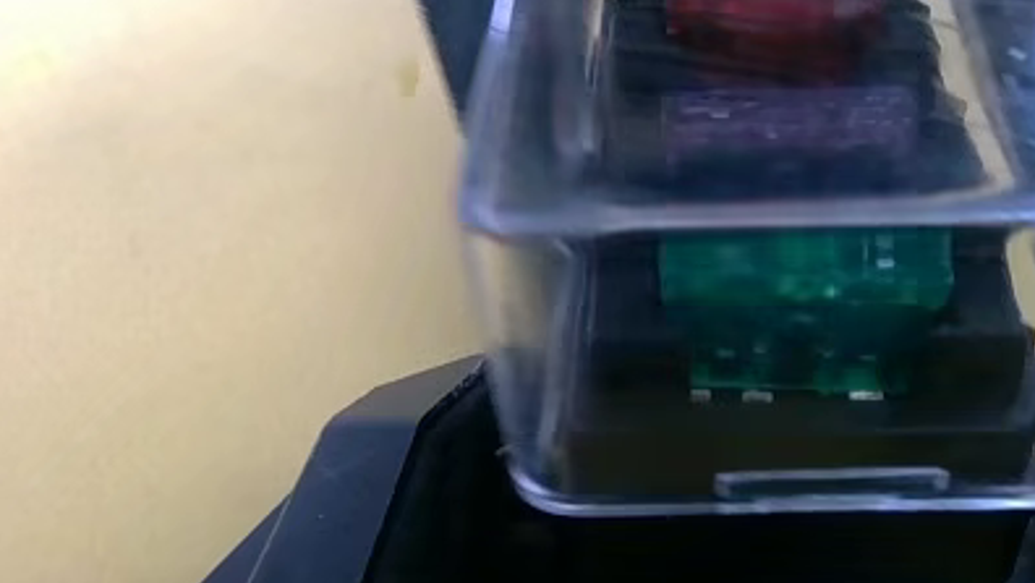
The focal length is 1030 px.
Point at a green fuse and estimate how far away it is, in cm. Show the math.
Pixel: (785, 312)
Endpoints: (670, 313), (936, 313)
Apparent size = 936 - 670 = 266 px
Physical size ≈ 1.7 cm
Depth = focal length * physical size / apparent size = 1030 * 1.7 / 266 = 6.6 cm
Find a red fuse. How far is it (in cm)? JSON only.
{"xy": [803, 30], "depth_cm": 7.3}
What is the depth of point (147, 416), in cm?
11.9
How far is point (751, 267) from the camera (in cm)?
6.6
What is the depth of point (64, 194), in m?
0.157
